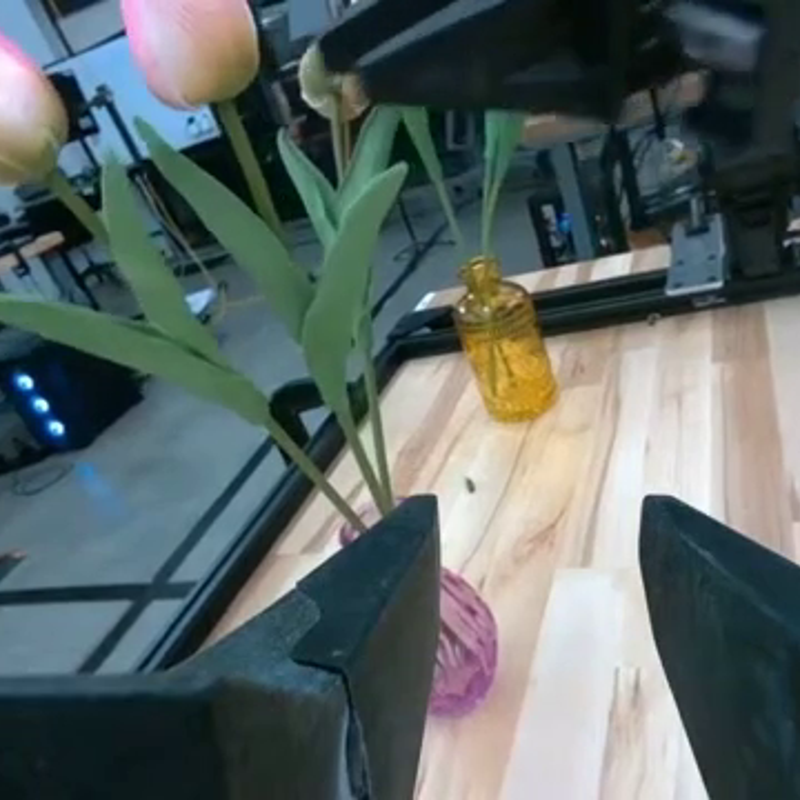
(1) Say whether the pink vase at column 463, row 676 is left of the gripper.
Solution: Yes
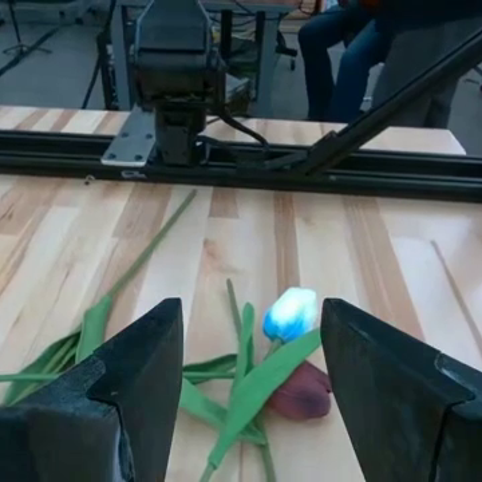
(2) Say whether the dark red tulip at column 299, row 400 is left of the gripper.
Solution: No
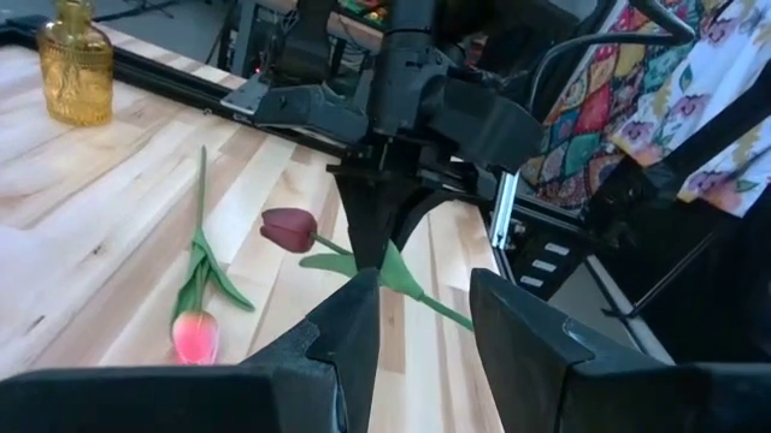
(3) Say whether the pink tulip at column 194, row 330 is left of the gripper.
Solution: Yes
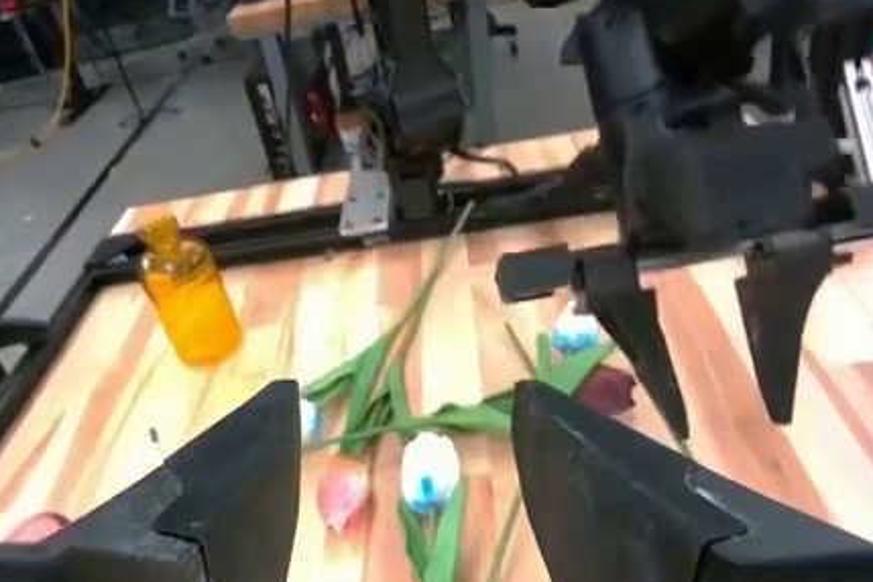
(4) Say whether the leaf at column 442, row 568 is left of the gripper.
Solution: No
